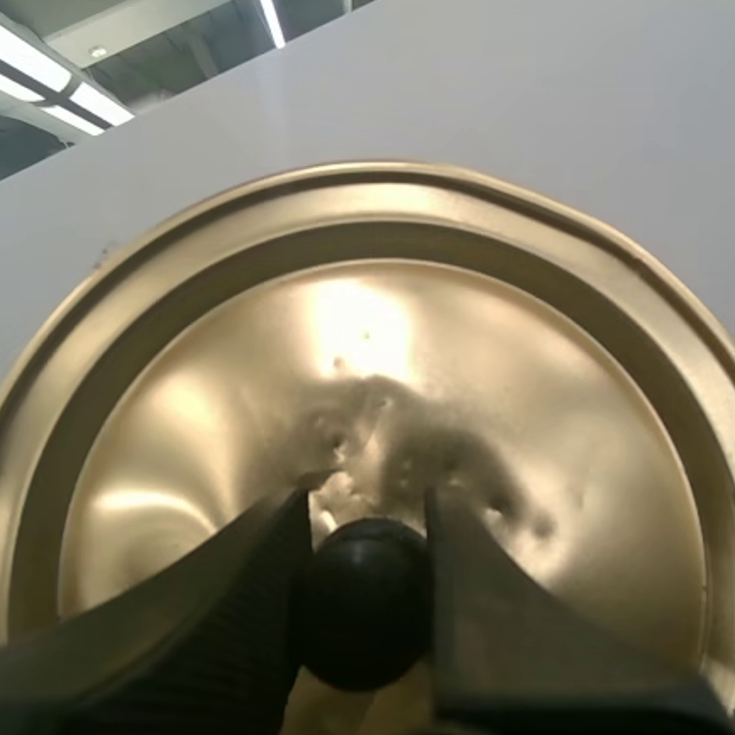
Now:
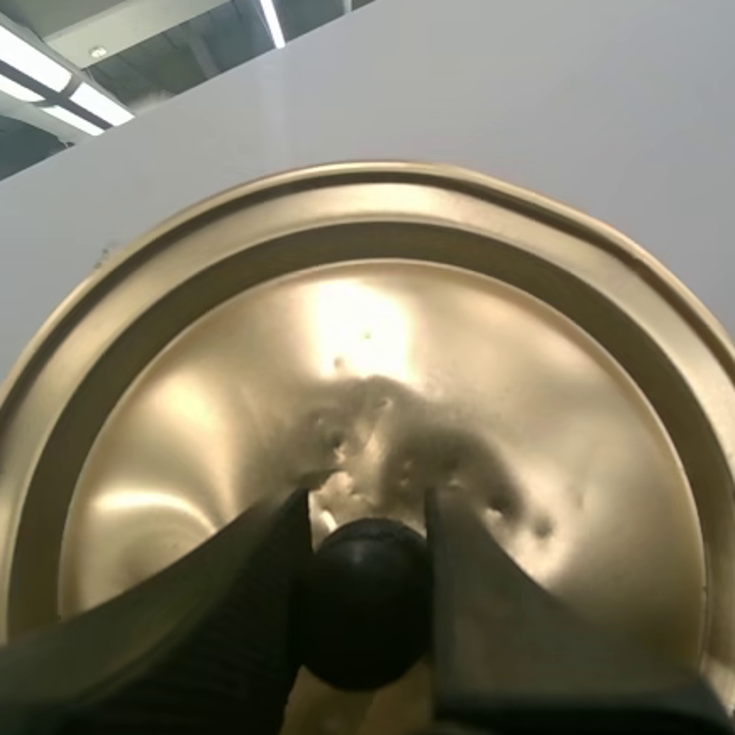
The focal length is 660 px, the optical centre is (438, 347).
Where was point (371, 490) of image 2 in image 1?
[371, 490]
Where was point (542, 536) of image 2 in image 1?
[542, 535]
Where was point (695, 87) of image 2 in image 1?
[697, 86]
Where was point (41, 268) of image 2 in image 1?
[40, 268]
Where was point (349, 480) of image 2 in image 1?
[349, 480]
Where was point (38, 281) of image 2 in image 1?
[36, 282]
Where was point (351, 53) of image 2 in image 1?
[351, 52]
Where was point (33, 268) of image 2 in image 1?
[31, 268]
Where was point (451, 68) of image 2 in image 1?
[452, 67]
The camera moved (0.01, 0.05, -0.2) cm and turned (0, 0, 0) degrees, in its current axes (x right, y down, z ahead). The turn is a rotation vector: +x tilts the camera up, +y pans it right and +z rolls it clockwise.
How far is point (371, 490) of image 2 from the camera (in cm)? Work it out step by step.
Match in image 1: (371, 490)
Lens distortion: small
Without the rotation = (371, 490) rotated by (0, 0, 0) degrees = (371, 490)
Shift in x = 371 - 371 = 0 px, too small to triangulate
Depth ≈ 13.7 cm
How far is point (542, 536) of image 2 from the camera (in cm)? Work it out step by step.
Match in image 1: (542, 535)
Lens distortion: small
Without the rotation = (542, 535) rotated by (0, 0, 0) degrees = (542, 535)
Shift in y = 535 - 536 = -1 px, too small to triangulate
Depth ≈ 13.8 cm
